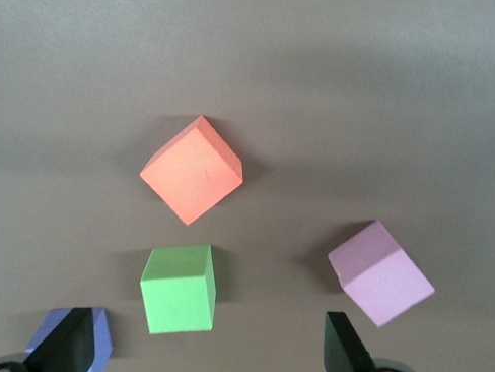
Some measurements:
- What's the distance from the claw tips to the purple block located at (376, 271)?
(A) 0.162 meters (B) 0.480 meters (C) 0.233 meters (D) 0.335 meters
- (C)
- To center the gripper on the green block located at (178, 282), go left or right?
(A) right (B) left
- (B)
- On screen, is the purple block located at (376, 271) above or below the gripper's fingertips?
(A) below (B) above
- (B)
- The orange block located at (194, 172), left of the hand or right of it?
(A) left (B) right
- (A)
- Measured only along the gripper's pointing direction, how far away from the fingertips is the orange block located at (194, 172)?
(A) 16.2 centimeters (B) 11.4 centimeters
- (A)
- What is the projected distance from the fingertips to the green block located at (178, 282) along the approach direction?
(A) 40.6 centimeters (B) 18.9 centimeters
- (B)
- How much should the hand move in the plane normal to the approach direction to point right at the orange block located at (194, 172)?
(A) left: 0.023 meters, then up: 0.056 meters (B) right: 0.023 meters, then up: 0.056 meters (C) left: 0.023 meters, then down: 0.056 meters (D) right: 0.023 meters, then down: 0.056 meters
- (A)
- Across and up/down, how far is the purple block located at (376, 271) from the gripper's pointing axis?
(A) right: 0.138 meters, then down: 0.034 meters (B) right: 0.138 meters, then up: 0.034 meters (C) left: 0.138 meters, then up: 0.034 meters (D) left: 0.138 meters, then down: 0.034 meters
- (A)
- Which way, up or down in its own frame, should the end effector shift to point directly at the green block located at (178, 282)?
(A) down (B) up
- (A)
